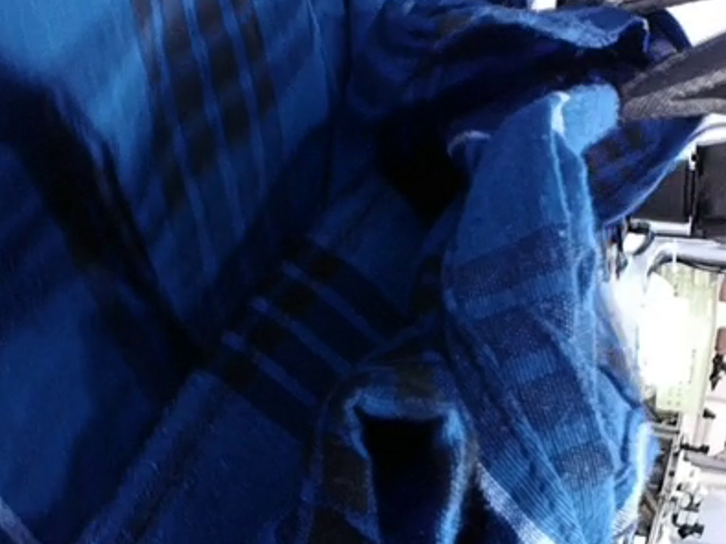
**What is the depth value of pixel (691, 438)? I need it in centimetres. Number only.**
355.7

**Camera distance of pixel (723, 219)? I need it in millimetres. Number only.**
484

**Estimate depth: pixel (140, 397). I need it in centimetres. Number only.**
12.0

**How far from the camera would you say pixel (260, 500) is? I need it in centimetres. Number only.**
11.8

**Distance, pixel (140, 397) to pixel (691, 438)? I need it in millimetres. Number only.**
4131

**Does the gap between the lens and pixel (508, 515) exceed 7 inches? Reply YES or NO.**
NO

